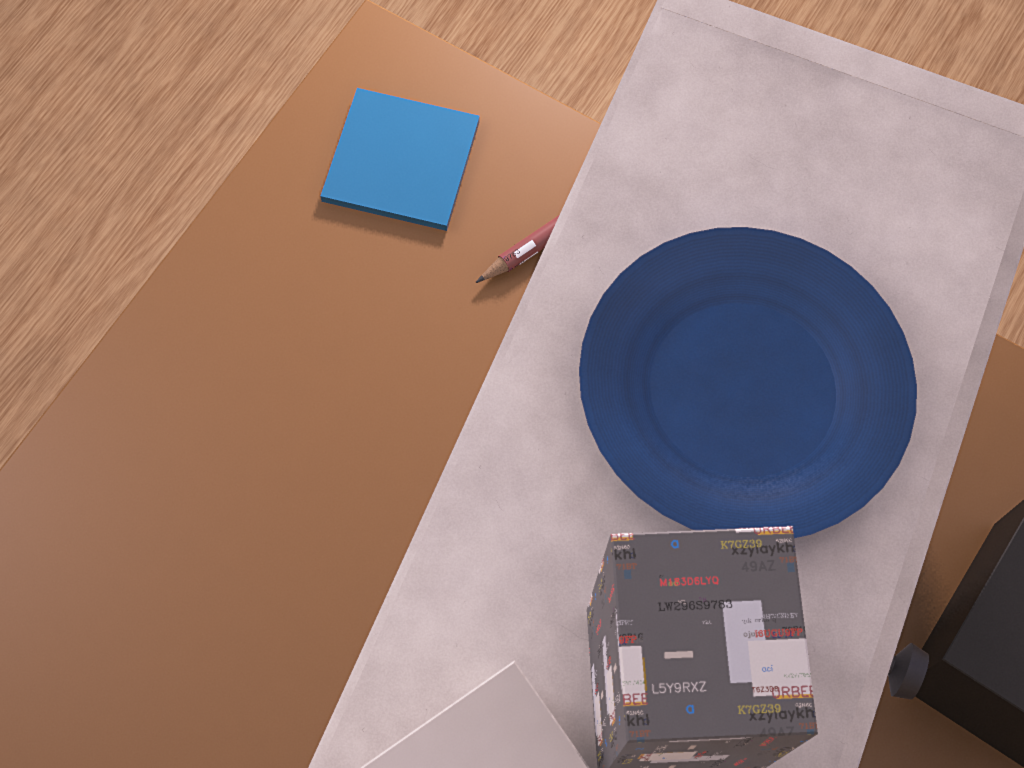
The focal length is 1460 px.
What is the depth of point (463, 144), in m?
1.102
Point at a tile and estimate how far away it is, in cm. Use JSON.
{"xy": [401, 159], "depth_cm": 109.6}
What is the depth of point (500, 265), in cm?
106.2
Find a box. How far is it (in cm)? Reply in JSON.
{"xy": [699, 650], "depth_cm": 50.2}
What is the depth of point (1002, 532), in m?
0.956
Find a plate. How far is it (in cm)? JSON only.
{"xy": [748, 382], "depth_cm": 66.6}
